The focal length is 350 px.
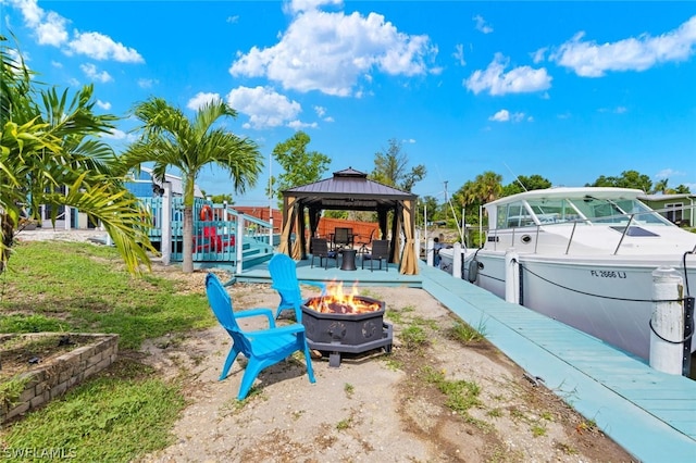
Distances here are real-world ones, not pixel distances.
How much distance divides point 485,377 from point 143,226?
3282 mm

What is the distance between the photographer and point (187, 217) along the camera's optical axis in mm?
7965

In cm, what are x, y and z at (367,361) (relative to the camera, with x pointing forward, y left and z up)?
(371, -20, -138)

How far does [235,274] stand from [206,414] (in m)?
6.08

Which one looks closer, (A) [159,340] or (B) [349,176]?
(A) [159,340]

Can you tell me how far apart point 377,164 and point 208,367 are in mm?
35317

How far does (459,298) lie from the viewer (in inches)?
275

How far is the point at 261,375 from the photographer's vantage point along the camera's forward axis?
3.35 m

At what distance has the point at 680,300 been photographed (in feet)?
11.6

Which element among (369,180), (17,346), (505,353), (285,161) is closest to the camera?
(17,346)

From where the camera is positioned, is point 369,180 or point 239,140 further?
point 369,180

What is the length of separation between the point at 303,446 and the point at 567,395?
2.28m

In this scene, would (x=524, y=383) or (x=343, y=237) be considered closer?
(x=524, y=383)

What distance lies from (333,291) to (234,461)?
8.99 feet

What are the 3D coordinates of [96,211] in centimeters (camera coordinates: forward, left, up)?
(244, 176, 14)

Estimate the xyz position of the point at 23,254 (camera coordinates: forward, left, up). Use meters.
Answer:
(7.37, 6.86, -0.49)

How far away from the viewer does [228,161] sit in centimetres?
805

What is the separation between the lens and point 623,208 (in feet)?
25.5

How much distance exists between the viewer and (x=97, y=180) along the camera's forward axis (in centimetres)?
266

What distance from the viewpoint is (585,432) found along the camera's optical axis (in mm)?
2498

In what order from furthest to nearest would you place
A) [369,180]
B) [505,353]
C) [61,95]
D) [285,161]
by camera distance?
1. [285,161]
2. [369,180]
3. [505,353]
4. [61,95]

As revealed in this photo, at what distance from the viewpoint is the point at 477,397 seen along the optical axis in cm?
296

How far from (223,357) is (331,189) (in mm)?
6416
